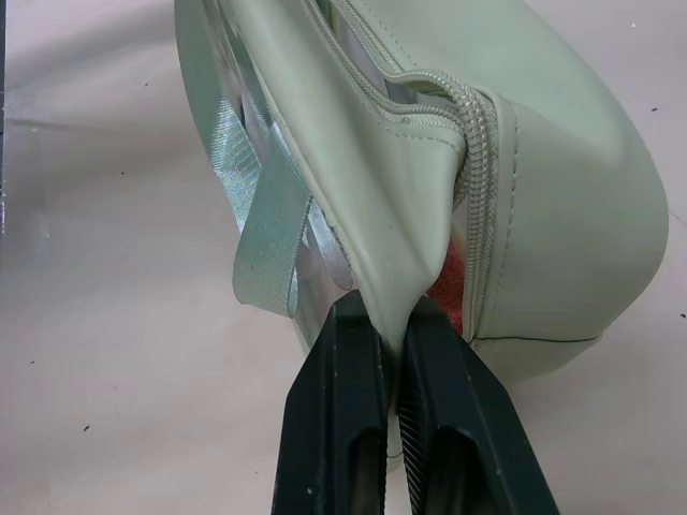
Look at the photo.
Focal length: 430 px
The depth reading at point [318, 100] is 7.9 centimeters.
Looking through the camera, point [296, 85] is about 7.9 centimeters away.
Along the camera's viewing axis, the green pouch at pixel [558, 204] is 8.7 centimeters out.
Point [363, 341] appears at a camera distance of 6.9 centimeters.
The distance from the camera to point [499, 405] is 6.3 centimeters.
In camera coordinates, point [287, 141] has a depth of 8.1 centimeters.
